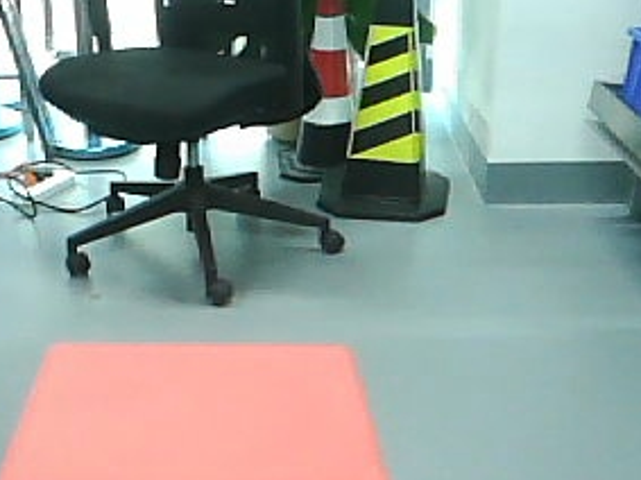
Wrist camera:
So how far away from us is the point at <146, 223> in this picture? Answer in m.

2.62 m

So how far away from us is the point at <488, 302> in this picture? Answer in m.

2.42 m

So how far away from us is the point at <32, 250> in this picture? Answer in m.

2.69 m

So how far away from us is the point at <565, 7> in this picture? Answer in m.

2.76 m

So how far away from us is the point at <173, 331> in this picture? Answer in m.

2.30 m

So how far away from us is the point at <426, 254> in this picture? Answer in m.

2.64 m

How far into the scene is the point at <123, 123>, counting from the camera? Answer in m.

2.29 m

